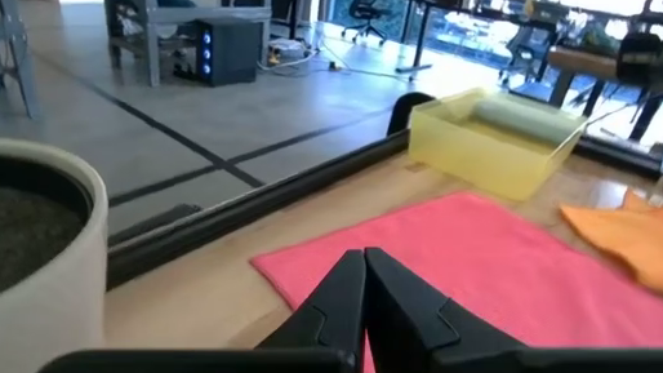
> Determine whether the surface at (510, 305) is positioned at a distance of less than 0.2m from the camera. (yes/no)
no
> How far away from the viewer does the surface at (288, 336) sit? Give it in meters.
0.062m
